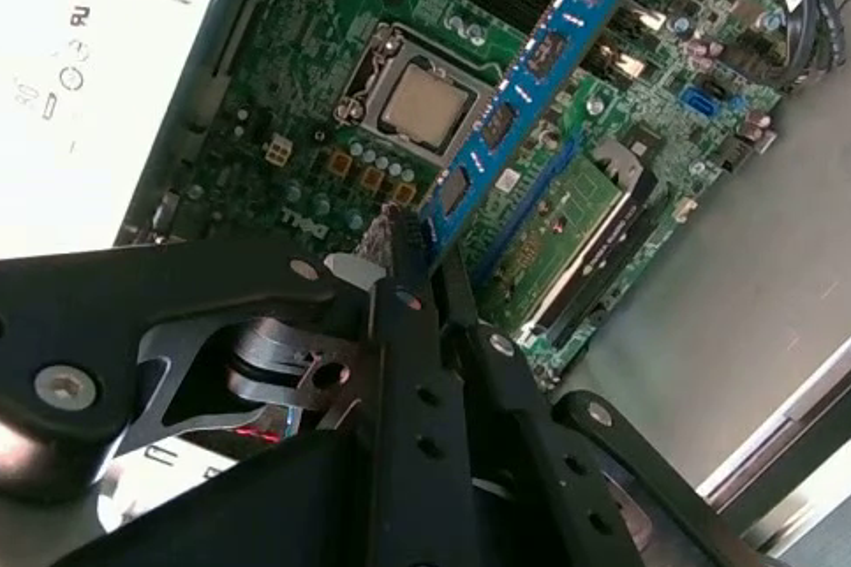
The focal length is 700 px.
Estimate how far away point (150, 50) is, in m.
0.189
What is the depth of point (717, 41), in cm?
32.6
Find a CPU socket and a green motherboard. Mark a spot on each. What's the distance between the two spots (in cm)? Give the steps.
CPU socket: at (409, 94), depth ≈ 33.2 cm
Green motherboard: at (300, 161), depth ≈ 35.2 cm
Offset in the image plane ≈ 6.0 cm
Depth offset = 35.2 − 33.2 = 2.0 cm
Distance = √(offset in the image plane² + depth offset²) = √(6.0² + 2.0²) = 6.3 cm
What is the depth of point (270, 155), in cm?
34.1
